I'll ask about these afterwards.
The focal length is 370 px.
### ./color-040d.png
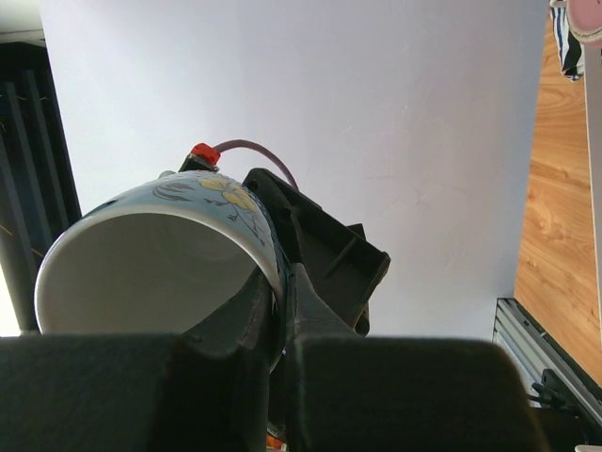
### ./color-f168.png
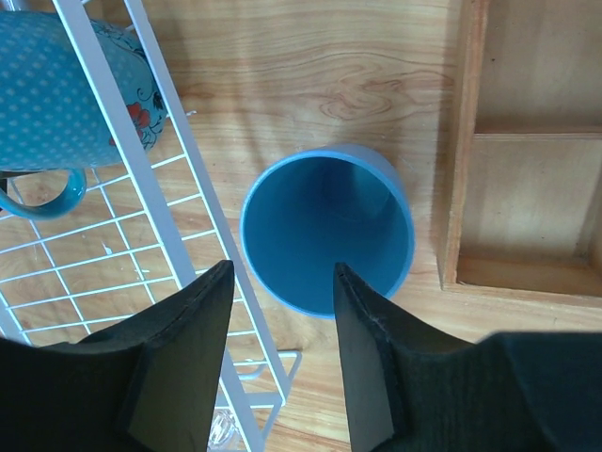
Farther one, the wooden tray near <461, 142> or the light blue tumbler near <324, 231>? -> The light blue tumbler
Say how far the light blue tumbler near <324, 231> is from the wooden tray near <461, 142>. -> 10.0 cm
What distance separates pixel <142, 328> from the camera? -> 8.2 cm
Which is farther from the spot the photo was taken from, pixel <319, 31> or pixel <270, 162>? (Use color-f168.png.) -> Pixel <270, 162>
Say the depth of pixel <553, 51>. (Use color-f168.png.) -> 19.7 cm
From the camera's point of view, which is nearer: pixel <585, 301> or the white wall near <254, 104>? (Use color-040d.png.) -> Pixel <585, 301>
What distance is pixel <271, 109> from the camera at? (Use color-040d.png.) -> 72.9 cm
